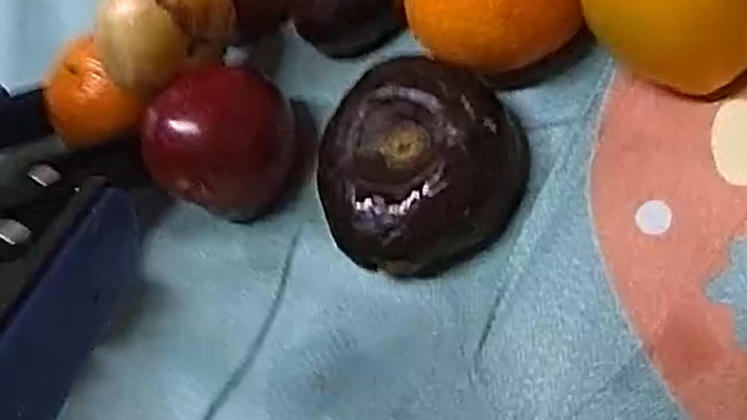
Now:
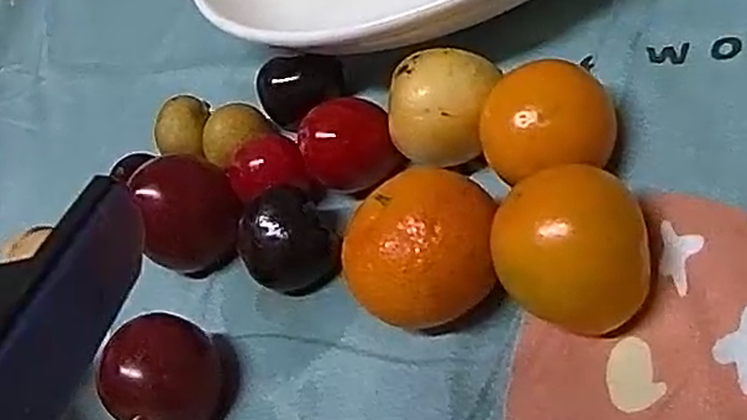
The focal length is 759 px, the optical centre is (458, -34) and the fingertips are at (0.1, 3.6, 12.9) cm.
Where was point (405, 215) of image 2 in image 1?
out of view
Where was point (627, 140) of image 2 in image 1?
out of view
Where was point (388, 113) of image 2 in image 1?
out of view
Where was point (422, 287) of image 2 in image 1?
[496, 2]
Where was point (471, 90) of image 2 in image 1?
out of view
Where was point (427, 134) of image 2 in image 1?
out of view
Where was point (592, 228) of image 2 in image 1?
out of view
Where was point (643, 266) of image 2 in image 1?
out of view
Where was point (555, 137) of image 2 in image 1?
out of view
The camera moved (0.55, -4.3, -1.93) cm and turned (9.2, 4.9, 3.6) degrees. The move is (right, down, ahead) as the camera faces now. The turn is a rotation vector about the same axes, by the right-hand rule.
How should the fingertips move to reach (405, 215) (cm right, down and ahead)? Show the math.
Match in image 1: out of view, so can't triangulate
Estimated depth ≈ 18.4 cm
Right of the camera ≈ -1.3 cm
Down from the camera ≈ 6.3 cm
Offset = (right, down, depth) − fingertips = (-1.3, 6.3, 18.4) − (0.1, 3.6, 12.9) = (-1.4, 2.7, 5.5) cm
Would closing now pinch that exact spot? no
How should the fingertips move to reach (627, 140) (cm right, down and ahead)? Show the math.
Match in image 1: out of view, so can't triangulate
Estimated depth ≈ 20.7 cm
Right of the camera ≈ 4.8 cm
Down from the camera ≈ 4.9 cm
Offset = (right, down, depth) − fingertips = (4.8, 4.9, 20.7) − (0.1, 3.6, 12.9) = (4.7, 1.3, 7.8) cm
Would closing now pinch that exact spot? no
